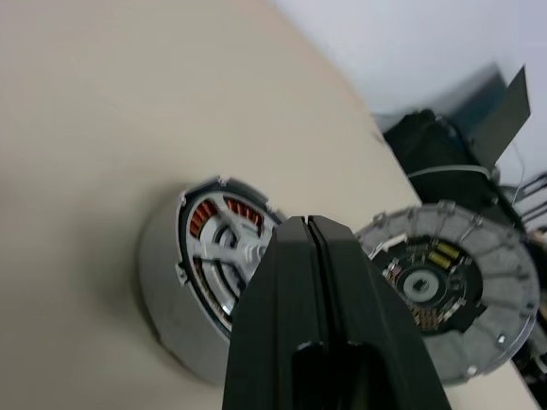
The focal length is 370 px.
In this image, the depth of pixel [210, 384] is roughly 158mm.
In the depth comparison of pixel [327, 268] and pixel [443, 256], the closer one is pixel [327, 268].
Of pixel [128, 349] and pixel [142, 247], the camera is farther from pixel [142, 247].
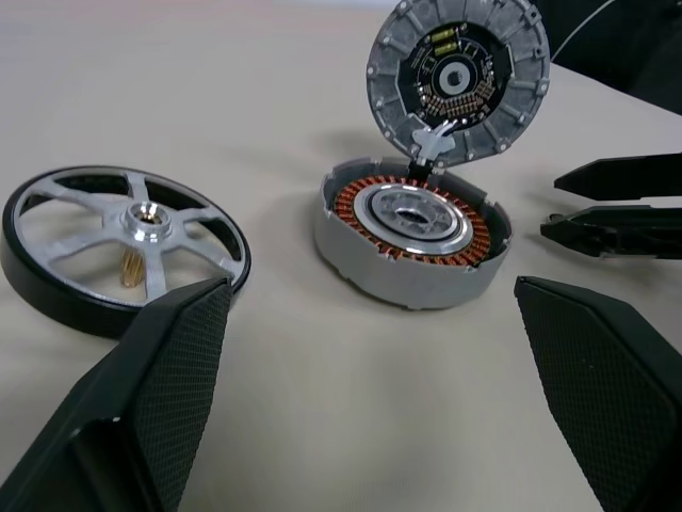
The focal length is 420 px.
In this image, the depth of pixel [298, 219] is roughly 222mm.
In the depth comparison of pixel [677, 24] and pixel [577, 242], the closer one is pixel [577, 242].
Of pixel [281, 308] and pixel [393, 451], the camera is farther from pixel [281, 308].
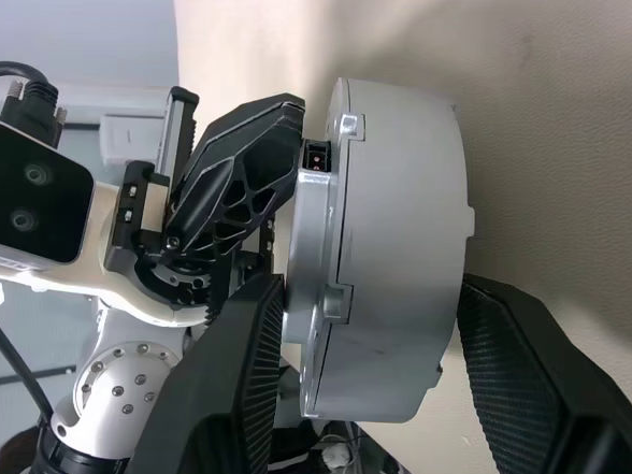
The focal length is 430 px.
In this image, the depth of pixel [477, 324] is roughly 82mm.
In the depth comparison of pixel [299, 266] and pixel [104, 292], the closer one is pixel [299, 266].
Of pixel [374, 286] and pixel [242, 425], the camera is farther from pixel [374, 286].
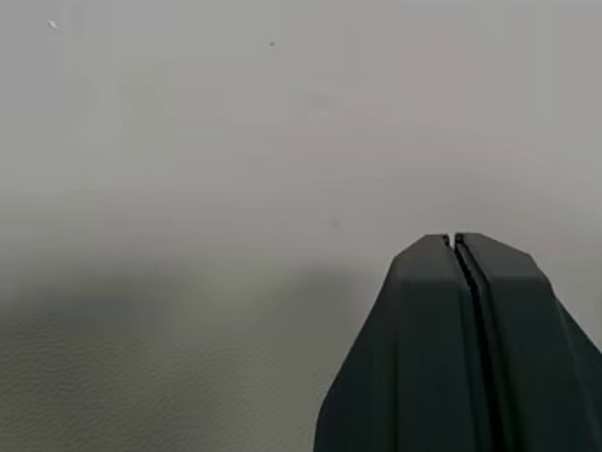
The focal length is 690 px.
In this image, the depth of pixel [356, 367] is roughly 68mm.
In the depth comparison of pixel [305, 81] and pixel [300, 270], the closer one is pixel [300, 270].
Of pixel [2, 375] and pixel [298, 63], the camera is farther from pixel [298, 63].
